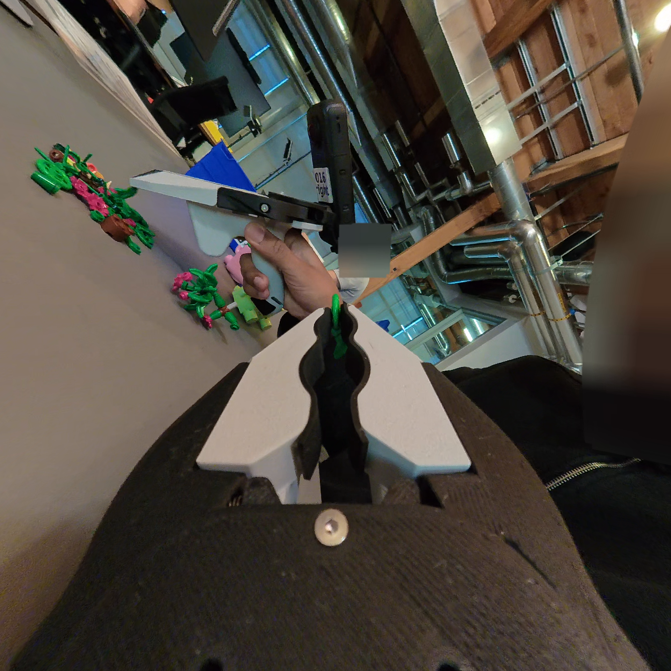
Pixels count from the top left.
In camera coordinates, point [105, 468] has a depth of 10.3cm.
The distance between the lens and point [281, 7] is 437.7cm.
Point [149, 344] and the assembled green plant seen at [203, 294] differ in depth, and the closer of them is point [149, 344].
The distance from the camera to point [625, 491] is 21.5cm.
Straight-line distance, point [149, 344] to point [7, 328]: 6.5cm.
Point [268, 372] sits 9.0cm from the camera.
